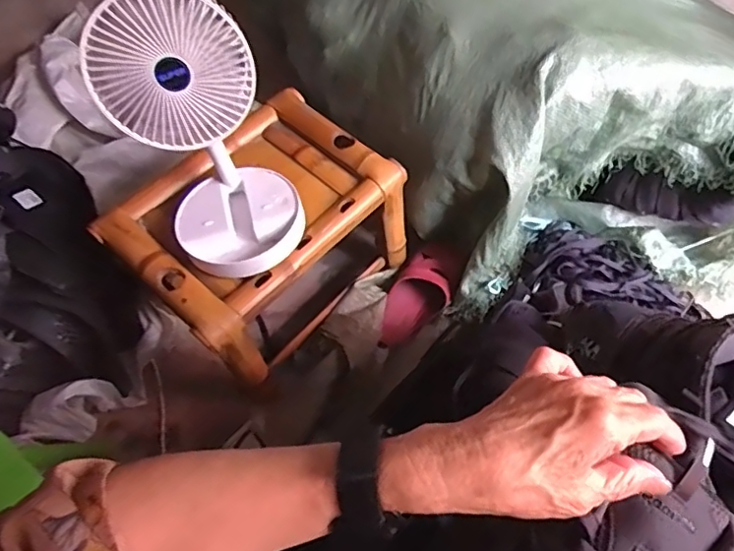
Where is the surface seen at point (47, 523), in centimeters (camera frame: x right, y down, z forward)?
(-14.6, 11.5, 27.2)

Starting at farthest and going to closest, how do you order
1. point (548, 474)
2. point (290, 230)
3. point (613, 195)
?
point (613, 195) → point (290, 230) → point (548, 474)

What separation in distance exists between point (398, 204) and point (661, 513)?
0.611 m

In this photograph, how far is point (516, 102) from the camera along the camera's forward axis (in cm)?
75.4

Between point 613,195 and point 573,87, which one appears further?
point 613,195

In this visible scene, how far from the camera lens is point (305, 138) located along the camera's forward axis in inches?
34.09

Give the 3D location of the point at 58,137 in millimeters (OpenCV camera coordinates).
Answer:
(-624, -282, 1215)

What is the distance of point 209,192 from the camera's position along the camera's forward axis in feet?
2.571

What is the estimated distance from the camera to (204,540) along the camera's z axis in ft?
0.909

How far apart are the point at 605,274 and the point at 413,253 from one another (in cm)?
31.8

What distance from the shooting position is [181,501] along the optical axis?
28.4cm

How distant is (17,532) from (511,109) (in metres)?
0.693

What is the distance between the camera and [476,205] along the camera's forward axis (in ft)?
3.048

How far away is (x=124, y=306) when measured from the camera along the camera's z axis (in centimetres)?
90.0

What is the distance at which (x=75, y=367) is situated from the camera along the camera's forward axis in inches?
34.26

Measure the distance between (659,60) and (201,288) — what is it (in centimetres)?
68.4

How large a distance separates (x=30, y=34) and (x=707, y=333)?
1.795 meters

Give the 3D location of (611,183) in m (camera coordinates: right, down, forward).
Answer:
(0.455, -0.171, 1.004)

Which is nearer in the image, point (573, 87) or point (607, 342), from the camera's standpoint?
point (607, 342)

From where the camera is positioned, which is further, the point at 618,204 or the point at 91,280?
the point at 618,204

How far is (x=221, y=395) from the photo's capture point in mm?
906

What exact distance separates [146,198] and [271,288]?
9.20 inches

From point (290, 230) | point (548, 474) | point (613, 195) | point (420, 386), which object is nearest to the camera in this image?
point (548, 474)
